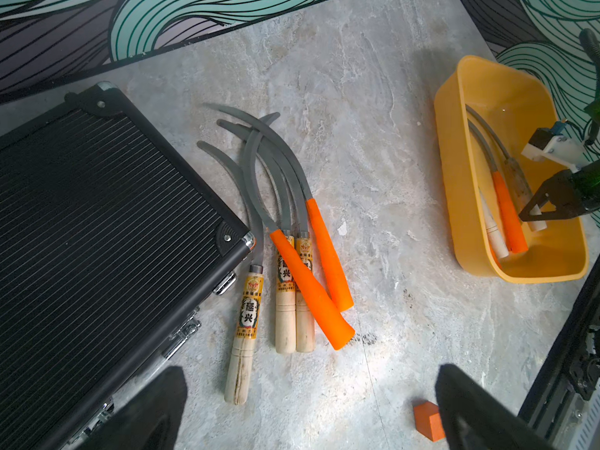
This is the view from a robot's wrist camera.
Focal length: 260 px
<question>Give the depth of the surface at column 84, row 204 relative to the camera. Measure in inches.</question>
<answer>9.0</answer>
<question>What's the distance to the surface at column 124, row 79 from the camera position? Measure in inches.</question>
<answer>12.5</answer>
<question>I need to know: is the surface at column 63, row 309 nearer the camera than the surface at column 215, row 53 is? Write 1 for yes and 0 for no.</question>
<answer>1</answer>
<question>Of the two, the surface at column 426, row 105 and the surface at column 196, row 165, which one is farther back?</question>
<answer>surface at column 426, row 105</answer>
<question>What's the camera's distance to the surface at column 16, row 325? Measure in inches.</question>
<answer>7.9</answer>
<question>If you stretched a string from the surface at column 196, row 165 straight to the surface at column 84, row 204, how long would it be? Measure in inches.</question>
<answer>4.9</answer>
